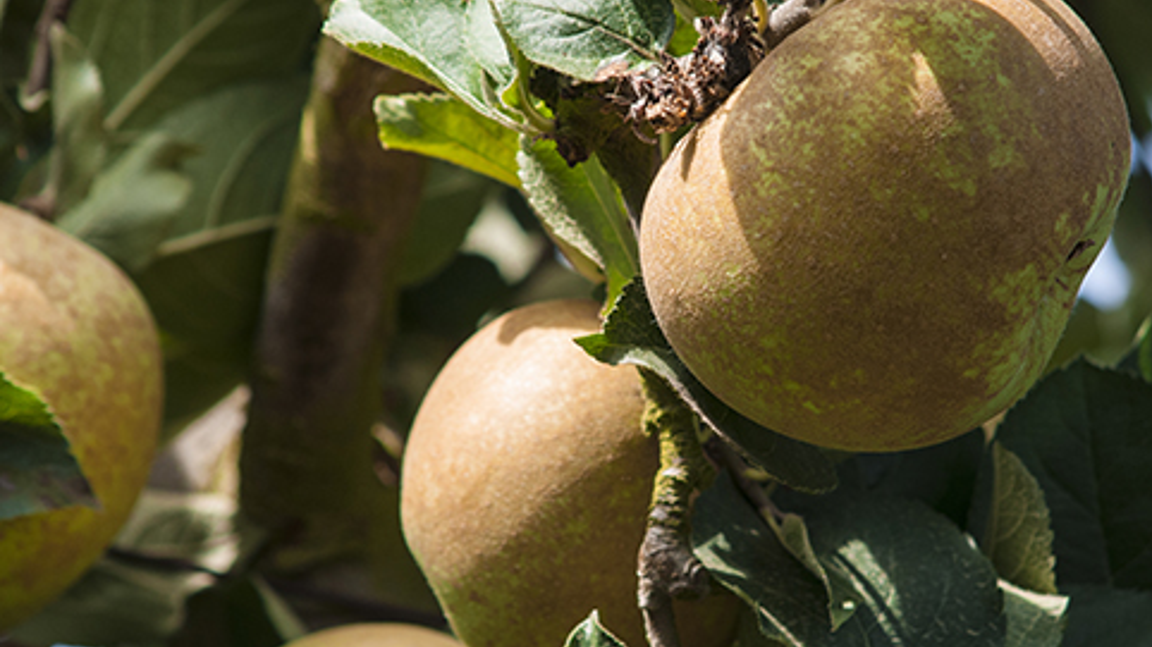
<question>Is the green apple at (890, 211) or is the green leaf at (885, 643) the farther one from the camera? Tell me briefly.</question>
<answer>The green leaf.</answer>
<question>How far off is the green leaf at (885, 643) from the green apple at (890, 211)? Give it in meters. Answer in a sentence.</question>
<answer>I get 0.076 meters.</answer>
<question>How much distance separates the camera from the spot at (954, 32)? Give it in meters. Answer in a sentence.</question>
<answer>I'd estimate 0.272 meters.</answer>
<question>What is the depth value of the spot at (823, 68)? Give it in meters. Tell me briefly.</question>
<answer>Roughly 0.271 meters from the viewpoint.</answer>
<question>Is the spot at (460, 497) nearer the camera than the spot at (887, 10), or is it the reverse? Answer in a sentence.</question>
<answer>The spot at (887, 10) is closer.</answer>
